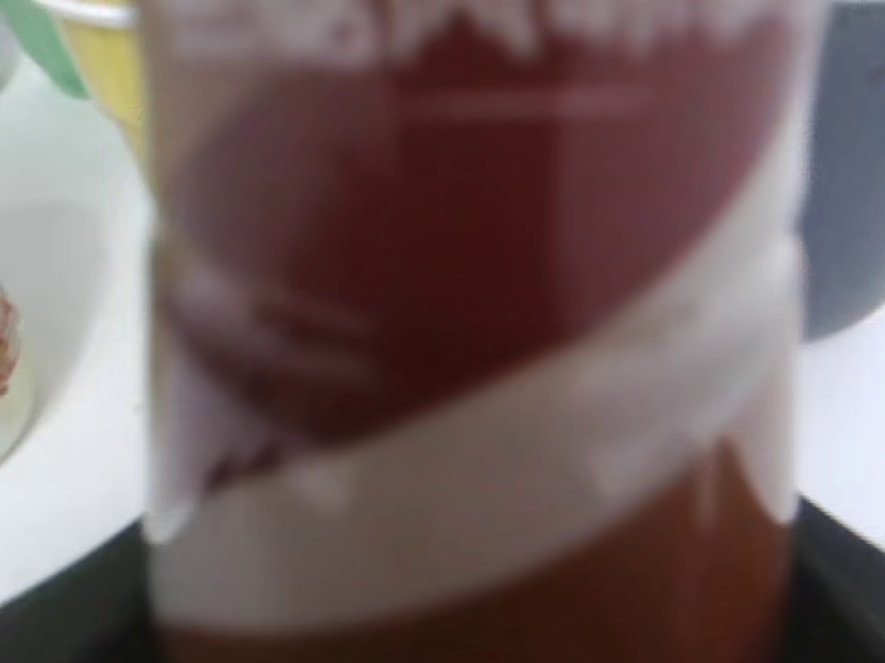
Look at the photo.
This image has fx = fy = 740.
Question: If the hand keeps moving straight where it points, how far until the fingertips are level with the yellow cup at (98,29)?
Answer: 42 millimeters along the approach axis.

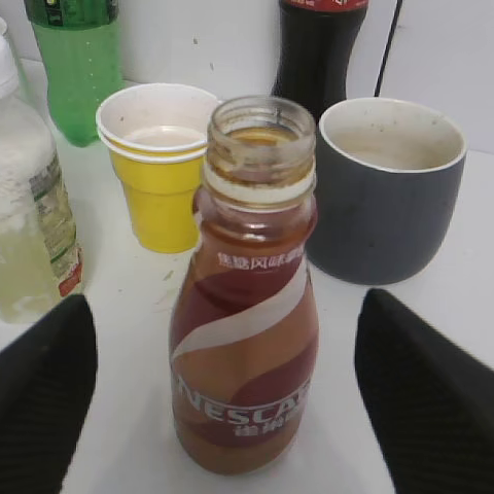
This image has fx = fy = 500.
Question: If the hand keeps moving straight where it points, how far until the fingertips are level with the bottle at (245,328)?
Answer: 27 millimeters along the approach axis.

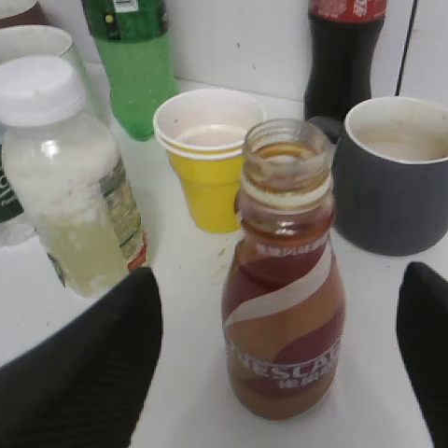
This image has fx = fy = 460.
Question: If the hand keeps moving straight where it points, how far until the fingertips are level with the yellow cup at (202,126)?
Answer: 218 millimeters along the approach axis.

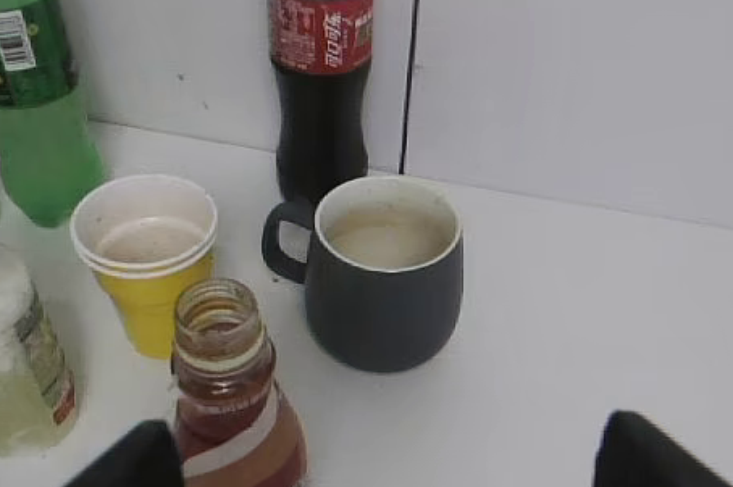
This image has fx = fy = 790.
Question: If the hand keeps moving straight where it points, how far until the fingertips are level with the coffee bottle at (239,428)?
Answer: 146 millimeters along the approach axis.

